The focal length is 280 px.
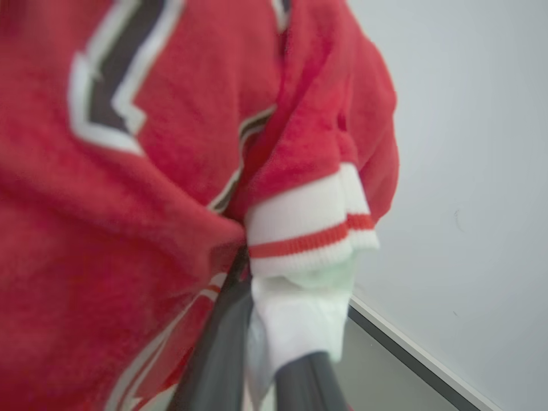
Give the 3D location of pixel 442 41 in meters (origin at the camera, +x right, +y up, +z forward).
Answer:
(0.270, 0.263, 0.465)

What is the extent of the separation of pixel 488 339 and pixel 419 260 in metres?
0.186

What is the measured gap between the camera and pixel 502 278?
467 millimetres

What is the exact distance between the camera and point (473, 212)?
1.583 feet

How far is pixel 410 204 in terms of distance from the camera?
57.4 centimetres

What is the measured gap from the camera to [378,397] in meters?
0.535

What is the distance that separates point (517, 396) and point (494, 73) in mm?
559

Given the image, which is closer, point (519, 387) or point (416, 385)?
point (519, 387)

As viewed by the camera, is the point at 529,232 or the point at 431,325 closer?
the point at 529,232

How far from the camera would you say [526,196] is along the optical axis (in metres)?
0.419

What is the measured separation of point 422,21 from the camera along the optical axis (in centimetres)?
48.2

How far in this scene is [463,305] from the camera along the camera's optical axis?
0.528 meters

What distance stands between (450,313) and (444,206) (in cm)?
22.4

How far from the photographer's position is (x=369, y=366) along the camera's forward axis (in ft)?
1.952

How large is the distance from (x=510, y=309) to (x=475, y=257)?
10.2 cm

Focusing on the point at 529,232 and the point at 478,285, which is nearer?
the point at 529,232

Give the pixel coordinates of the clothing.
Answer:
(300,319)

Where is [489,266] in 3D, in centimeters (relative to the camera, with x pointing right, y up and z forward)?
(37.3, -10.6, 47.8)
